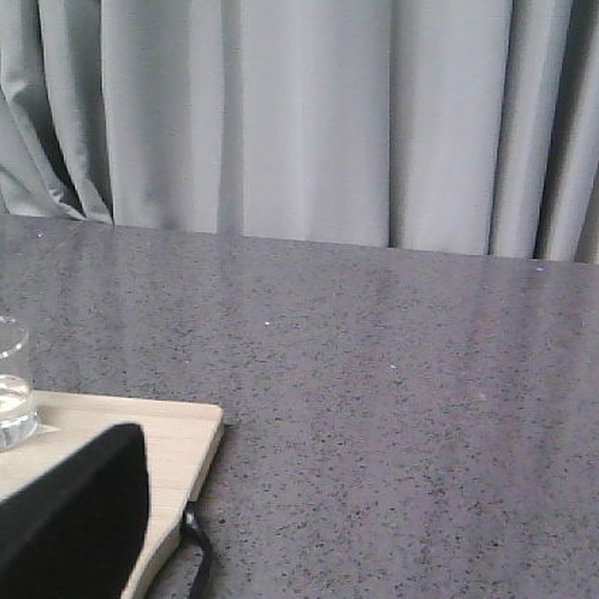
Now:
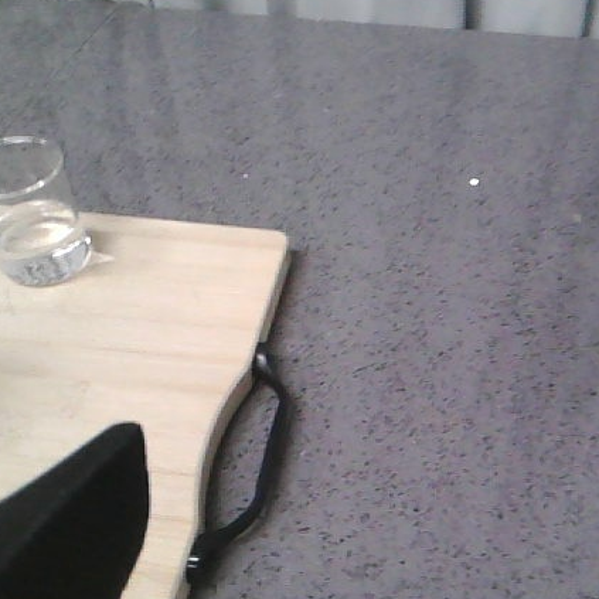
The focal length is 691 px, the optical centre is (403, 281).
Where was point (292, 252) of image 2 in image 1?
[225, 426]
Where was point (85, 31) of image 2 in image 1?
[49, 244]
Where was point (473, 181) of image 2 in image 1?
[392, 366]
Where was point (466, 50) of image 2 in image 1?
[388, 263]
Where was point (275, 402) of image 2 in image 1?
[199, 559]
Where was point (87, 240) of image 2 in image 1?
[34, 413]
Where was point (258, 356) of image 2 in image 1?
[187, 514]
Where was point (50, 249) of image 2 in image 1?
[0, 420]
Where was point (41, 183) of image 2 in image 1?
[5, 354]
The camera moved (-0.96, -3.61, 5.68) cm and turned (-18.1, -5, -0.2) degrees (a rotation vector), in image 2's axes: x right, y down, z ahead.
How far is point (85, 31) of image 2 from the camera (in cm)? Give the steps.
Match in image 1: (49, 244)
Lens distortion: small
Corrected for the turn = (49, 244) rotated by (18.1, 5, 0.2) degrees = (102, 19)
Shift in x = 102 − 85 = 17 px
Pixels from centre = 102 − 403 = -301 px
Depth = (focal length × move right − pixels from centre × move ahead) / shift = (691 × (-0.96) − (-301) × 5.68) / 17 = (-663.36 − (-1709.68)) / 17 = 1046.32 / 17 = 61.5 cm
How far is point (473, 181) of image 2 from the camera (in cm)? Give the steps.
Match in image 1: (392, 366)
Lens distortion: small
Corrected for the turn = (392, 366) rotated by (18.1, 5, 0.2) degrees = (453, 145)
Shift in y = 145 − 181 = -36 px
Pixels from centre = 145 − 281 = -136 px
Depth = (focal length × move down − pixels from centre × move ahead) / shift = (691 × (-3.61) − (-136) × 5.68) / (-36) = (-2494.51 − (-772.48)) / (-36) = -1722.03 / (-36) = 47.8 cm
